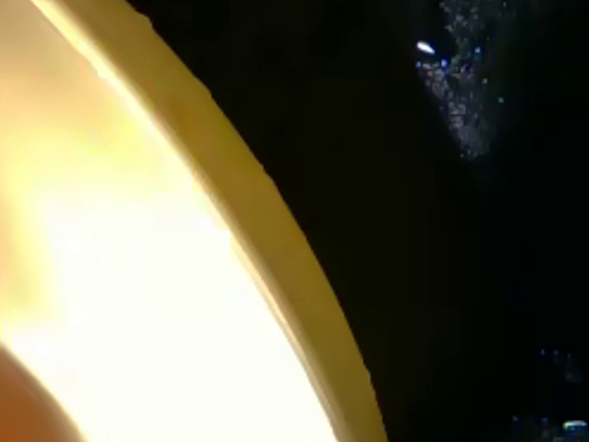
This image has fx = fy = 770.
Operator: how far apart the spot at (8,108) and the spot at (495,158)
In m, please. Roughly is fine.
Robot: That's roughly 0.06 m.
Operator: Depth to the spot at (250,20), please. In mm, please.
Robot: It's roughly 81 mm from the lens.
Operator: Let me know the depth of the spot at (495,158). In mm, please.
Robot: The camera is 75 mm from the spot at (495,158).
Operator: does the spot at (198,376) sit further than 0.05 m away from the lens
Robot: yes
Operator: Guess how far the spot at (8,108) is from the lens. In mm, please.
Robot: Maybe 99 mm.
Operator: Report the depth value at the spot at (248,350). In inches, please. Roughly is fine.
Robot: It's roughly 4 in from the lens.
